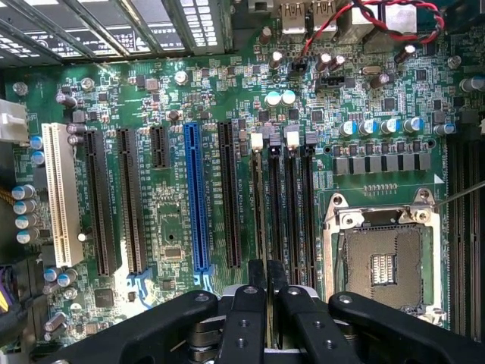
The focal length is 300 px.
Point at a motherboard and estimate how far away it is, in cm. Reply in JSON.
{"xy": [176, 171], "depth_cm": 19.0}
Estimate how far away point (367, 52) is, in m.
0.185
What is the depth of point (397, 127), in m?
0.182
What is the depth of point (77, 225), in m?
0.187
